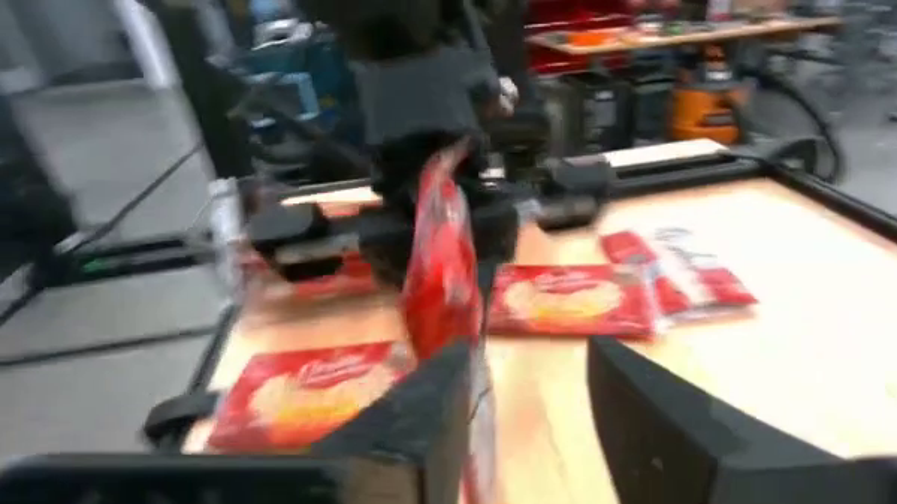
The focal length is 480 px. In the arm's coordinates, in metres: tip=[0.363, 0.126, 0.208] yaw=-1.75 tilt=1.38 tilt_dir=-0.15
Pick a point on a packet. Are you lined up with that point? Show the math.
Packet: at (562, 299)
Spot straight below the gripper: below the picture
Error right in the picture ≈ 0.040 m
Error up in the picture ≈ 0.295 m
Picture right, in the arm's axes = (cos(yaw), sin(yaw)) = (cos(-1.75), sin(-1.75)) = (-0.178, -0.984)
Picture up, in the arm's axes = (-sin(yaw), cos(yaw)) = (0.984, -0.178)
Move = error right × picture right + error up × picture up = 0.040 × (-0.178, -0.984) + 0.295 × (0.984, -0.178) = (0.283, -0.092) m
Goal = tip + move = (0.363, 0.126) + (0.283, -0.092) = (0.646, 0.034) m
Distance to move = √(0.283² + (-0.092)²) = 0.298 m
Lined up (within 0.02 m)? 0.298 ≥ 0.02, so no
